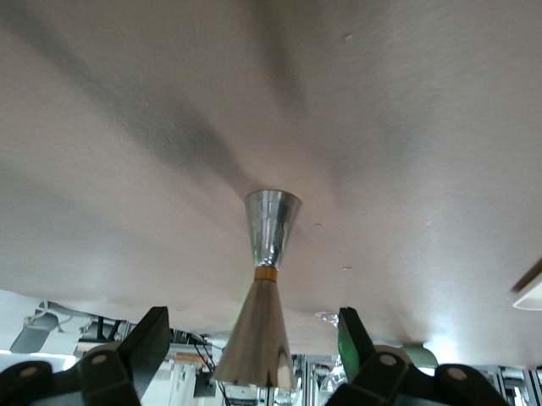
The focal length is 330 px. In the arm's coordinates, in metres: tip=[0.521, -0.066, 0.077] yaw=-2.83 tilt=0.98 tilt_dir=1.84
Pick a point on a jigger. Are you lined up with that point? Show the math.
Jigger: at (265, 287)
Spot straight below the gripper: (253, 330)
Error right in the image ≈ 0.004 m
Error up in the image ≈ -0.020 m (as if seen from straight overhead; perspective puts the point's pixel above the landing spot)
Image right, in the arm's axes = (cos(yaw), sin(yaw)) = (cos(-2.83), sin(-2.83)) = (-0.952, -0.307)
Image up, in the arm's axes = (-sin(yaw), cos(yaw)) = (0.307, -0.952)
Move = error right × image right + error up × image up = 0.004 × (-0.952, -0.307) + (-0.020) × (0.307, -0.952) = (-0.010, 0.018) m
Goal = tip + move = (0.521, -0.066) + (-0.010, 0.018) = (0.511, -0.048) m
Distance to move = √((-0.010)² + 0.018²) = 0.021 m
Lined up (within 0.02 m)? 0.021 ≥ 0.02, so no
